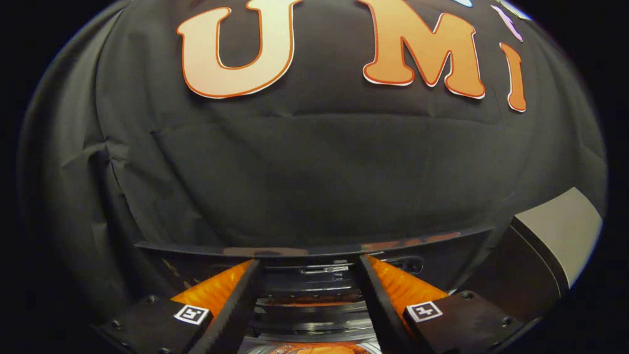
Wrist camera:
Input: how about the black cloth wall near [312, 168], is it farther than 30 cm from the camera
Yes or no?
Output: Yes.
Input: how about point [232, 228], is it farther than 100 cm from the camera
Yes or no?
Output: No.
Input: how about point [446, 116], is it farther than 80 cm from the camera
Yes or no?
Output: No.
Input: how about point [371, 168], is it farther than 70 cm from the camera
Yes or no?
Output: No.
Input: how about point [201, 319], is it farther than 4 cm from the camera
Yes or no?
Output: Yes.
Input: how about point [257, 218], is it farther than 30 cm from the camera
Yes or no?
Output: Yes.
